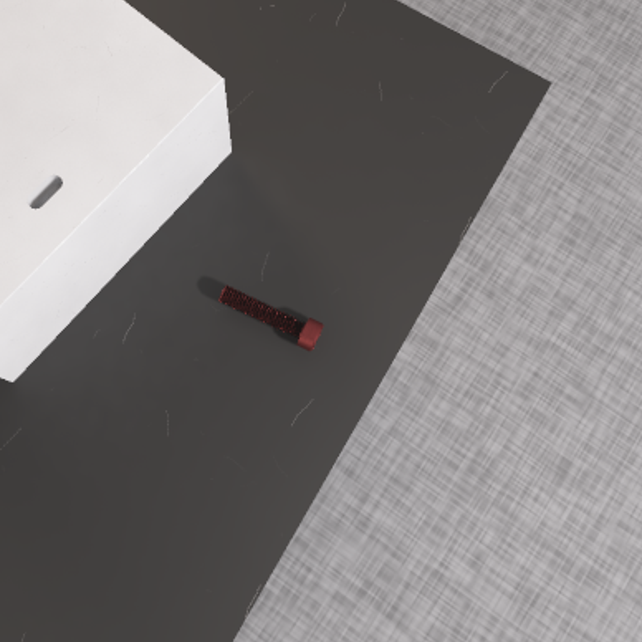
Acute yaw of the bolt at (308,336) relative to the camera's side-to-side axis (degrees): 25
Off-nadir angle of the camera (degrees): 13
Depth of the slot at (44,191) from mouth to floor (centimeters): 1
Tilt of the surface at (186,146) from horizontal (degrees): 90
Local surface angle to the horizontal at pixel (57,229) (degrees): 0
